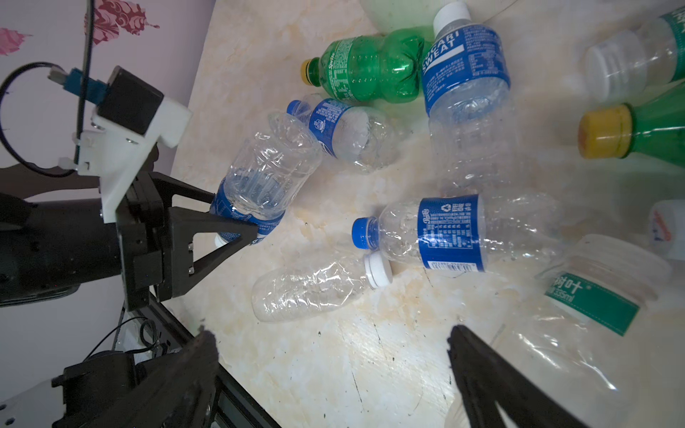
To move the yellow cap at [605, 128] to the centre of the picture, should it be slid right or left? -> left
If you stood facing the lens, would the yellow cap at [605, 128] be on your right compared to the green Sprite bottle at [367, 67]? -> no
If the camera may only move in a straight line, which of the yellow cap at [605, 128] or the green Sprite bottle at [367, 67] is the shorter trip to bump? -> the yellow cap
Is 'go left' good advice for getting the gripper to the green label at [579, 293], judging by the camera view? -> no
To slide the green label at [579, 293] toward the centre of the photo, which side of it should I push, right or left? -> right
